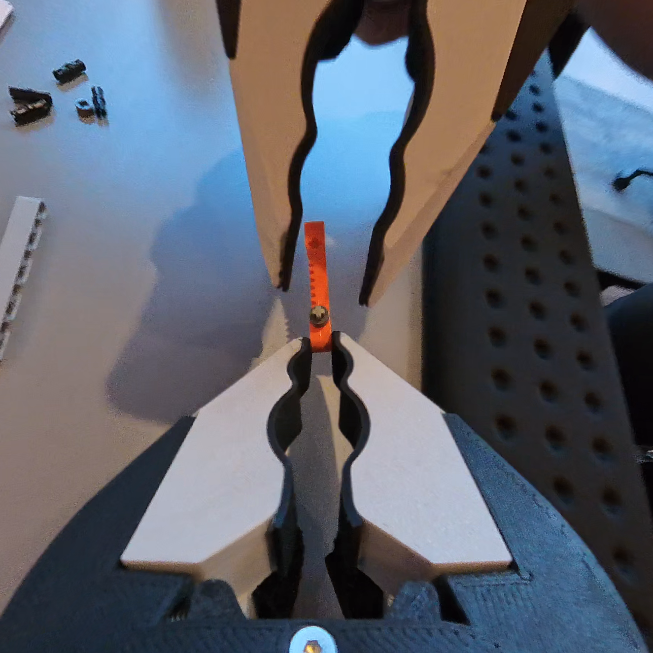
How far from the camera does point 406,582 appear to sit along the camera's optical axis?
61 millimetres

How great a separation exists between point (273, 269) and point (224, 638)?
0.363 feet

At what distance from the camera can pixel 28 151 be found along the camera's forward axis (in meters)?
0.186

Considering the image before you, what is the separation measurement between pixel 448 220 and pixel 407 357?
0.262ft

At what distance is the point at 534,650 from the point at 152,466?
73mm

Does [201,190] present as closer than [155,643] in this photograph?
No

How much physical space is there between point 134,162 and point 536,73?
29.0 cm

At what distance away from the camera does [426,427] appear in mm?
89

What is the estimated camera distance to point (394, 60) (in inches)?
12.30

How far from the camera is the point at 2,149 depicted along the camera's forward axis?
0.183 meters

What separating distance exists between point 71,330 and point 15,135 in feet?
0.335

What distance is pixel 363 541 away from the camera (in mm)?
66

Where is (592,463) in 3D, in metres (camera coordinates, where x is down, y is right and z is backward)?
(0.059, 0.111, -0.160)

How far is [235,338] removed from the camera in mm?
168

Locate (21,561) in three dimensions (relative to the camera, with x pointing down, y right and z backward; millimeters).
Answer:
(71, -92, -110)

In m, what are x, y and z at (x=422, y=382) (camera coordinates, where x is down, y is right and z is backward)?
(0.028, 0.045, -0.183)

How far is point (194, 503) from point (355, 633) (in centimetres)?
3.7

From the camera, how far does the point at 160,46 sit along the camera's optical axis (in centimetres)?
24.7

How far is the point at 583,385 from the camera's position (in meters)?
0.180
